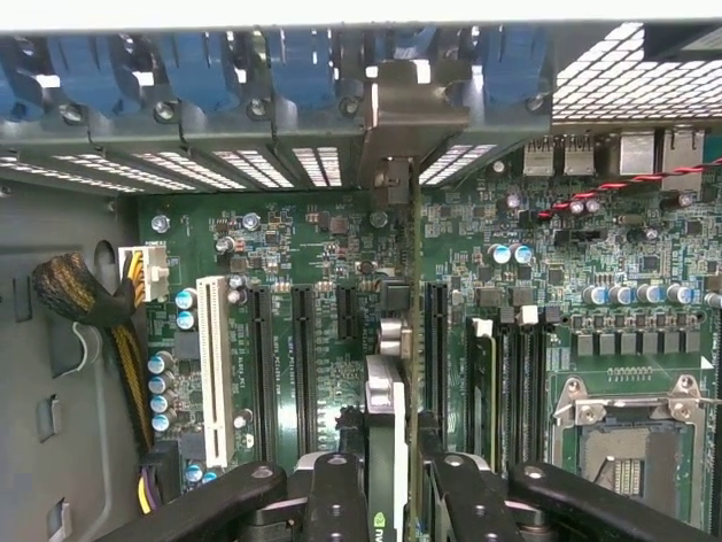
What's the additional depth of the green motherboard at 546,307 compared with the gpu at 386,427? 69 mm.
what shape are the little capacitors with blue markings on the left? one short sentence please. they're cylindrical, with round tops.
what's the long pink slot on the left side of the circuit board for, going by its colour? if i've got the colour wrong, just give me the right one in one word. white
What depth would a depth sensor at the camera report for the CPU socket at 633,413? 218 mm.
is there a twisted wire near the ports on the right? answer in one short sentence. yes, a red and black twisted wire runs just below the ports.
